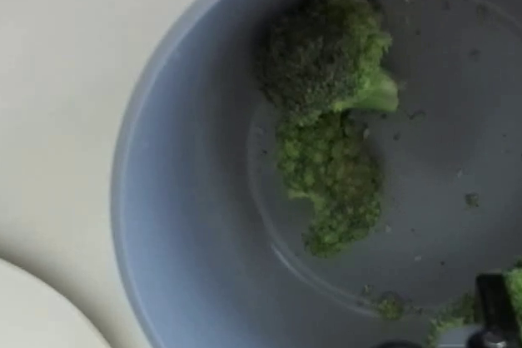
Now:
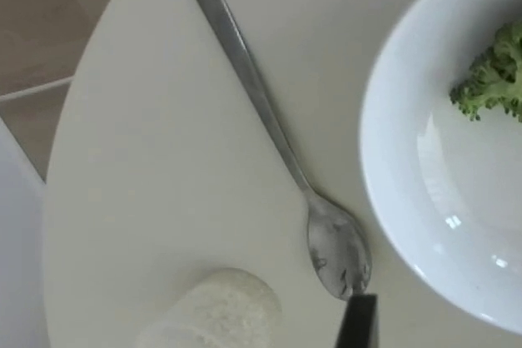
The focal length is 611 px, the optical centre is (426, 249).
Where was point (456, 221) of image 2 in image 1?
out of view
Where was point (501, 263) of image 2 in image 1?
out of view
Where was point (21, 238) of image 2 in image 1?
out of view
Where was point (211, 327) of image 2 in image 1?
out of view
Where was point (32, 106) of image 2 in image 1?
out of view
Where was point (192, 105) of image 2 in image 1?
out of view
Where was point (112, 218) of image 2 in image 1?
out of view
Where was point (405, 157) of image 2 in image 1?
out of view
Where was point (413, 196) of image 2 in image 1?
out of view
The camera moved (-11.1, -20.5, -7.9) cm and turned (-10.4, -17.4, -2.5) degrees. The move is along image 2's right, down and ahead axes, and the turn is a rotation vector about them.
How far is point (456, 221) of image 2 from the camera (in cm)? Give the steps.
Same point in image 1: out of view, so can't triangulate
Depth by eye: about 31.9 cm
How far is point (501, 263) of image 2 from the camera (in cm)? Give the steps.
Same point in image 1: out of view, so can't triangulate
Depth by eye: about 32.2 cm
